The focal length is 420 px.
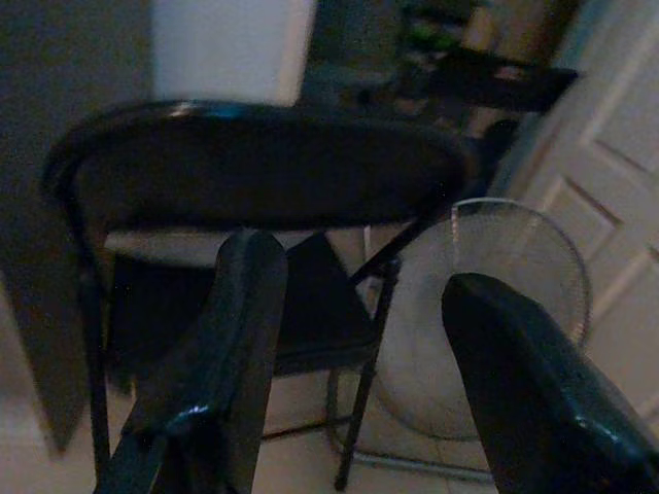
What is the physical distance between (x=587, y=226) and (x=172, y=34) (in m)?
0.96

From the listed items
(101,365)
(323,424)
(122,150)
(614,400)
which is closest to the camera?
(614,400)

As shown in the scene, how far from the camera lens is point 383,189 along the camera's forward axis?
455mm

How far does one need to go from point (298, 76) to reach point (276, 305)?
0.87 m

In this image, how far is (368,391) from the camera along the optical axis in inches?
26.18

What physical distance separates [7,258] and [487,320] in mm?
574

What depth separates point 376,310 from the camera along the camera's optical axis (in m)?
0.63

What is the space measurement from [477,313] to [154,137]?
296 millimetres

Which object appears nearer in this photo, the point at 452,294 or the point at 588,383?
the point at 588,383

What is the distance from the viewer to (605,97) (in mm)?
903

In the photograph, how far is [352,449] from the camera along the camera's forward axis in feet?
2.40

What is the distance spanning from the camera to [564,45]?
1.03 metres

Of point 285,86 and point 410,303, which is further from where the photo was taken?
point 285,86

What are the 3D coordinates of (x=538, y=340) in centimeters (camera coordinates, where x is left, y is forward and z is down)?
(-3.4, 6.9, 1.6)

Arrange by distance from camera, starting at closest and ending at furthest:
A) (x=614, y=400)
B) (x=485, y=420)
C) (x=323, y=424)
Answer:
1. (x=614, y=400)
2. (x=485, y=420)
3. (x=323, y=424)

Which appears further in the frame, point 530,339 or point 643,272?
point 643,272

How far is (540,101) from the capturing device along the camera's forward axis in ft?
3.30

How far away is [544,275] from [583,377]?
28.03 inches

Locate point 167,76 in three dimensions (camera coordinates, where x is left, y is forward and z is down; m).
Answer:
(0.343, 0.865, -0.351)

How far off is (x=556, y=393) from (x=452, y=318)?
0.130ft

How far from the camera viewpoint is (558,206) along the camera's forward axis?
100.3cm

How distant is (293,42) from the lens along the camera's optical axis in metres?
0.84

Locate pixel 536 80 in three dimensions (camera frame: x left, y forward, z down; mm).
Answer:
(-472, 967, -383)
